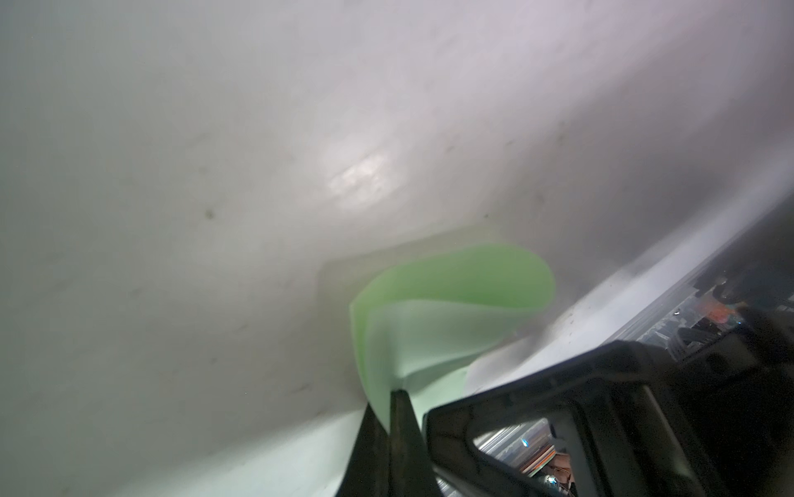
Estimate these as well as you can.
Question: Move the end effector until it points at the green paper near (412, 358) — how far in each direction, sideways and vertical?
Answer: right 0.6 centimetres and up 1.5 centimetres

